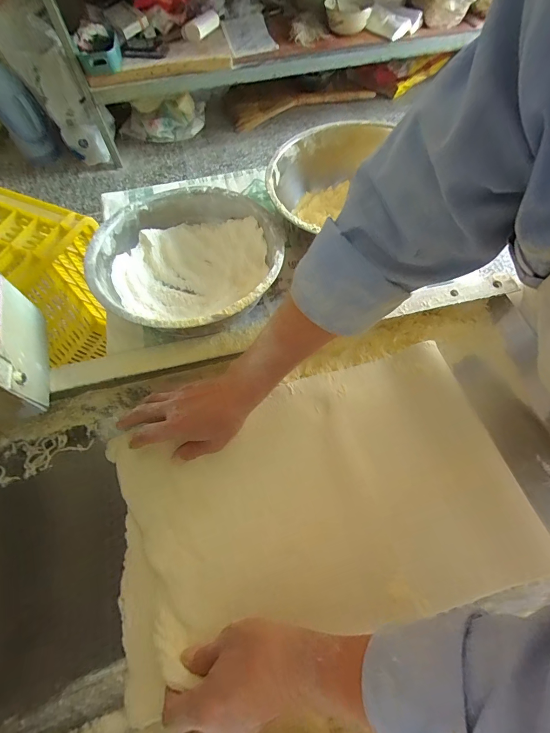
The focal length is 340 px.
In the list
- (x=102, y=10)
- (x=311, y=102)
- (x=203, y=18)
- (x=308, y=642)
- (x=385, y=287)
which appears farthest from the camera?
(x=311, y=102)

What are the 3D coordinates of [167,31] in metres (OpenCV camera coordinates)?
(-0.404, -1.256, 1.309)

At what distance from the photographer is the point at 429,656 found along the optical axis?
0.217 metres

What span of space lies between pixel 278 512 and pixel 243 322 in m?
0.240

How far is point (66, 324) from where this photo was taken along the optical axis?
3.435 ft

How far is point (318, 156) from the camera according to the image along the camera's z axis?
0.541m

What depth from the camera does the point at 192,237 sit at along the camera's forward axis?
0.521 meters

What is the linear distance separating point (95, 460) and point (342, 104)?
6.525ft

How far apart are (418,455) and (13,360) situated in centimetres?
45.9

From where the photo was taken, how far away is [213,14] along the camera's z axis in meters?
1.402

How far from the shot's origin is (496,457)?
0.409 m

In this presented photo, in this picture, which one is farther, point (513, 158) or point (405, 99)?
point (405, 99)

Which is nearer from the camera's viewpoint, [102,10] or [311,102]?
[102,10]

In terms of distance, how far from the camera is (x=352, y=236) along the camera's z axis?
0.289 m

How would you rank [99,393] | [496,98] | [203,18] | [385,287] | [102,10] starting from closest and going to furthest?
[496,98], [385,287], [99,393], [102,10], [203,18]

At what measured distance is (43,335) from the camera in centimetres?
43.0

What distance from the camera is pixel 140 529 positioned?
37.4 cm

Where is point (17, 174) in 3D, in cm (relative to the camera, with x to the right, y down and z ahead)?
(-99.2, -73.8, 132.4)

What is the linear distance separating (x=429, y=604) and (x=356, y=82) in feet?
7.653

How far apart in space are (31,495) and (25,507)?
0.014 m

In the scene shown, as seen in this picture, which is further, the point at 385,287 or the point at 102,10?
the point at 102,10

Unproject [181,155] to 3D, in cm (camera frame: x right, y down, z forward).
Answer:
(-40.2, -90.2, 148.3)

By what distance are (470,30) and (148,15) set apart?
132.6 centimetres
